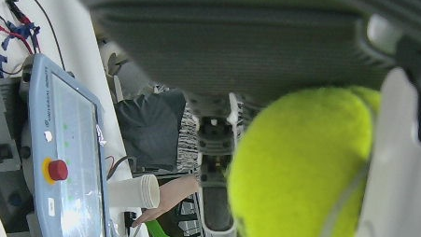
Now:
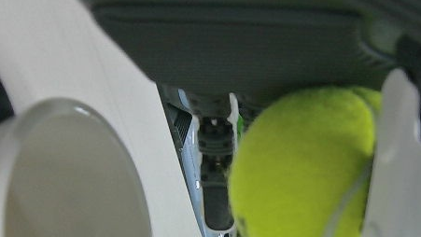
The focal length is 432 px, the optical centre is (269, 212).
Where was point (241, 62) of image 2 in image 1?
on the gripper
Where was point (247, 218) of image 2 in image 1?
moved
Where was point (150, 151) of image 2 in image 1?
out of view
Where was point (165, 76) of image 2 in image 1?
on the gripper
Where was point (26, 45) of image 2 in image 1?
out of view
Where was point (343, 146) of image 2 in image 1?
moved
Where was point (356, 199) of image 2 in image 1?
moved
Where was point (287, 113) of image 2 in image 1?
moved
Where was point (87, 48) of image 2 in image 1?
out of view
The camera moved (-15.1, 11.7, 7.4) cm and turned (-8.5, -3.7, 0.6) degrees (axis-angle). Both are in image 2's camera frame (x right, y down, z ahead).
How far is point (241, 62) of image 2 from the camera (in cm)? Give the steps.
Match in image 1: it moves with the camera, so can't triangulate
Depth: about 8.9 cm
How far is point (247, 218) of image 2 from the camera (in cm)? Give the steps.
Match in image 1: it moved, so can't triangulate
Depth: about 10.9 cm
